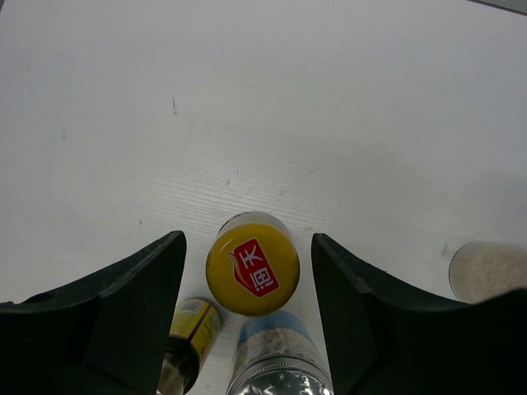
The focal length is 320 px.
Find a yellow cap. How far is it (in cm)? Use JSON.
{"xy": [253, 263], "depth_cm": 10.8}
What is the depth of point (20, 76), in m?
0.31
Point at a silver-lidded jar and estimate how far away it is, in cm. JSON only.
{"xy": [277, 358], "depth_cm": 15.2}
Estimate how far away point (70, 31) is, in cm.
31.2
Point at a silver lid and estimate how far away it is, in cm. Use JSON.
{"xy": [277, 376], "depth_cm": 14.4}
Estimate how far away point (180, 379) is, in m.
0.16
